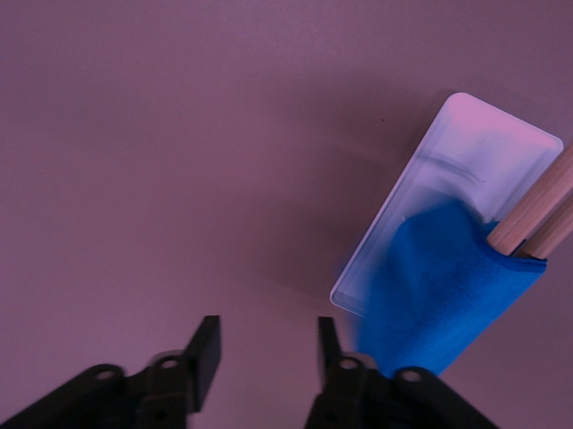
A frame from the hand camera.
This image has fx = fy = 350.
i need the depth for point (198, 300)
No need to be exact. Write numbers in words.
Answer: Forty-one centimetres.
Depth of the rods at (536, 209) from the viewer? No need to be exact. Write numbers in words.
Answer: Nineteen centimetres.
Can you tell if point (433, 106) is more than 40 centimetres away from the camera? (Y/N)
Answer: N.
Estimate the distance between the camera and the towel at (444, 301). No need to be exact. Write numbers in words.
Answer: Twenty-two centimetres.
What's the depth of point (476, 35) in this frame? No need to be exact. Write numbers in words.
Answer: Twenty-eight centimetres.
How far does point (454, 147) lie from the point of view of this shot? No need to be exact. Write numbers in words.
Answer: Thirty-one centimetres.
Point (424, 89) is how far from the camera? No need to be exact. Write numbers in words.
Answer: Thirty centimetres.
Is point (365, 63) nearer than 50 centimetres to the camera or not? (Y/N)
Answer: Y.
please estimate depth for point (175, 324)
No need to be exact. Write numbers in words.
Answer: Forty-three centimetres.
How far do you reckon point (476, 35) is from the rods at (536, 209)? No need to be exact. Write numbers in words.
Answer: Seventeen centimetres.
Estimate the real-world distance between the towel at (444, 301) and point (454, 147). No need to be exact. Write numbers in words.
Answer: Fifteen centimetres.
